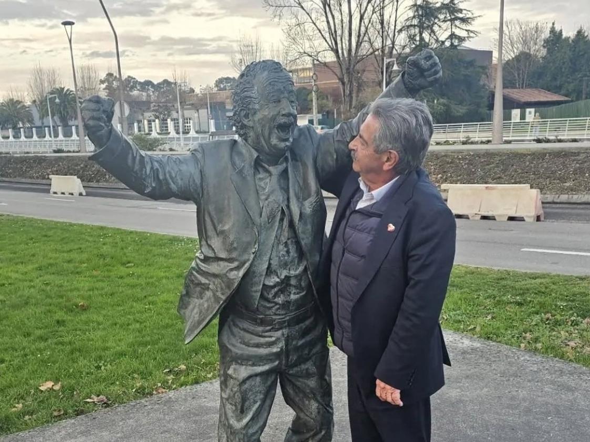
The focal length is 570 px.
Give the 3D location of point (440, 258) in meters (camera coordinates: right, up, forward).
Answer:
(0.53, -0.14, 2.07)

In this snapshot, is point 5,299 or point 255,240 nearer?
point 255,240

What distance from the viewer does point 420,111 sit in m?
2.11

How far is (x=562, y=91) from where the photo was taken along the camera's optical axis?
40346 mm

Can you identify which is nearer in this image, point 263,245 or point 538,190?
point 263,245

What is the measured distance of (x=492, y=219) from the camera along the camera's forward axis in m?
12.3

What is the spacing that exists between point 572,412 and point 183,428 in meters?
2.67

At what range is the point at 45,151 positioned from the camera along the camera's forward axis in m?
37.8

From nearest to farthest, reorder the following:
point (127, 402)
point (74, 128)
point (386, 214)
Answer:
point (386, 214) < point (127, 402) < point (74, 128)

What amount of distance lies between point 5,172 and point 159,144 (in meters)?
8.40

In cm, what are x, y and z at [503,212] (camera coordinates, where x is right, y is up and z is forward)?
(447, 19, 1218)

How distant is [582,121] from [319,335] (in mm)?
29351

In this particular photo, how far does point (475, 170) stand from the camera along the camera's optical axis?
55.9 ft

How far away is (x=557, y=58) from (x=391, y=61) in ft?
62.7

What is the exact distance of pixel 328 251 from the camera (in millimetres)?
2425

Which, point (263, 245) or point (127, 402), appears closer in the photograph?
point (263, 245)

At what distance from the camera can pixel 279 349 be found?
2379 mm

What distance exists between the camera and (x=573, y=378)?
444 cm

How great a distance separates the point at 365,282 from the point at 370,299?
7 centimetres

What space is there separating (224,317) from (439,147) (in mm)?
20644

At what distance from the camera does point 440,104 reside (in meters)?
33.3

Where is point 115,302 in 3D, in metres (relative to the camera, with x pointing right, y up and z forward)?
(-2.12, -0.97, 6.73)

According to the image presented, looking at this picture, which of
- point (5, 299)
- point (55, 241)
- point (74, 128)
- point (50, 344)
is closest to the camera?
point (50, 344)
